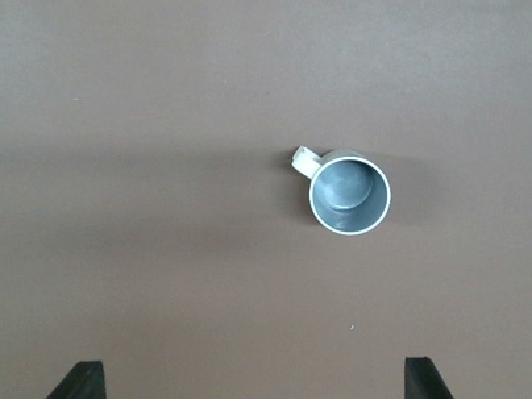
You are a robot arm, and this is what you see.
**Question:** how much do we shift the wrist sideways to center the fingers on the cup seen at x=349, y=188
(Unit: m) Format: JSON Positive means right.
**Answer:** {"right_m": 0.085}

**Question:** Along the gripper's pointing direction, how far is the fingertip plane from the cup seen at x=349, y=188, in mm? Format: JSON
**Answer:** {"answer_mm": 441}

